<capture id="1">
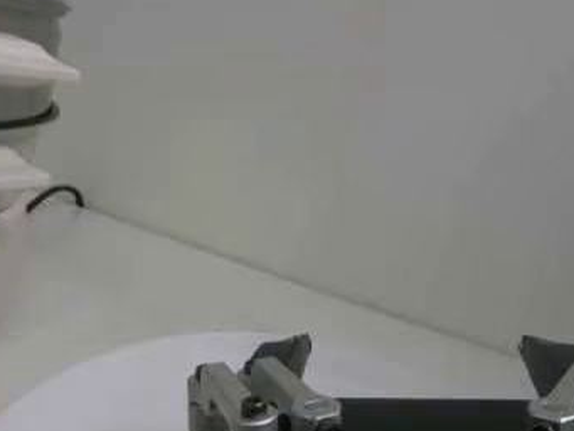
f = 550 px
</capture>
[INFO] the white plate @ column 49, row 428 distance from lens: 31.3cm
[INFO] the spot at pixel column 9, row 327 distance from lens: 42.9cm
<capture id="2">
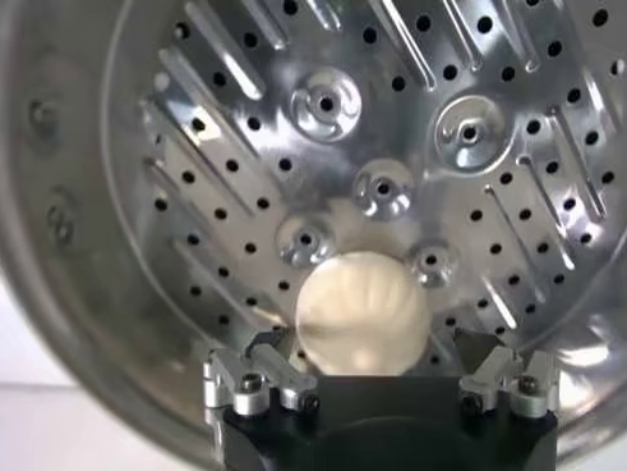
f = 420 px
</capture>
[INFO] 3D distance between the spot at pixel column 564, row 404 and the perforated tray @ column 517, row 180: 12.0cm
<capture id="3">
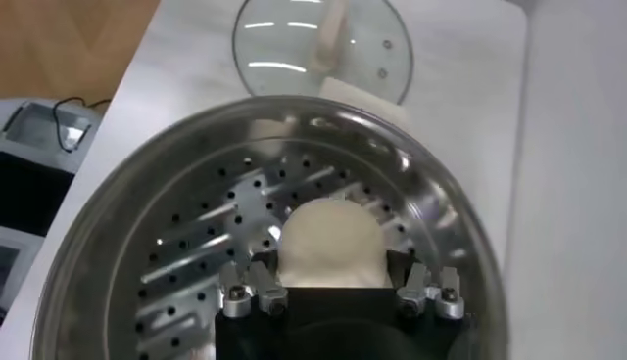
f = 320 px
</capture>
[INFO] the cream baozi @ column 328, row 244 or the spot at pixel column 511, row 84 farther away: the spot at pixel column 511, row 84
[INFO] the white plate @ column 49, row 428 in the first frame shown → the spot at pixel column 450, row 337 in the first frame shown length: 38.1cm
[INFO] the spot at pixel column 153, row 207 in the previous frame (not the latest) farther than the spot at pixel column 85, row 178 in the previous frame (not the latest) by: 3.5cm
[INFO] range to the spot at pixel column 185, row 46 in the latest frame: 46.8cm
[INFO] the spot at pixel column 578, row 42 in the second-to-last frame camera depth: 18.4cm
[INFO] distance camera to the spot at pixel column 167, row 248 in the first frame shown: 63.1cm
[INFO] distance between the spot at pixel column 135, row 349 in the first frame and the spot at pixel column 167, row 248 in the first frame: 25.7cm
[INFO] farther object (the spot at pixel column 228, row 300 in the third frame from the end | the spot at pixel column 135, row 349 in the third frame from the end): the spot at pixel column 228, row 300 in the third frame from the end
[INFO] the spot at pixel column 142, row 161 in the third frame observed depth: 21.2cm
